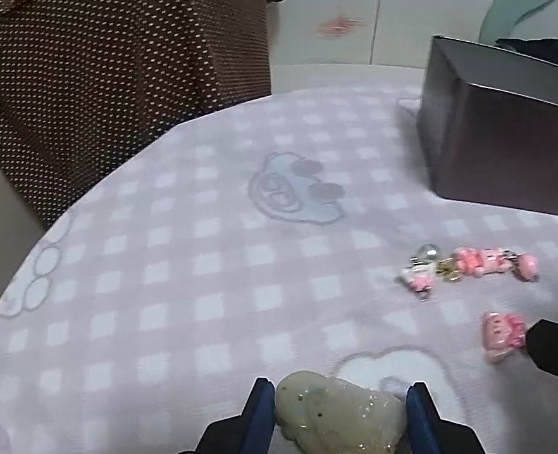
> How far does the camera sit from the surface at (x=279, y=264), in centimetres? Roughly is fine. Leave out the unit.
17
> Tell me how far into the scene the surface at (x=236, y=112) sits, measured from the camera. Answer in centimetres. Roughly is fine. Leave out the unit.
28
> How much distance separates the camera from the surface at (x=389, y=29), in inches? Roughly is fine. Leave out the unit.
46
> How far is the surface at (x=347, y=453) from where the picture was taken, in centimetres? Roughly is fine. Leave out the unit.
10
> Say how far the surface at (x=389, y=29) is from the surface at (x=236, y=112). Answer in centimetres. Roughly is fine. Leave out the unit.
113
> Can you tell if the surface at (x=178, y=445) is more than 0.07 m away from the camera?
yep
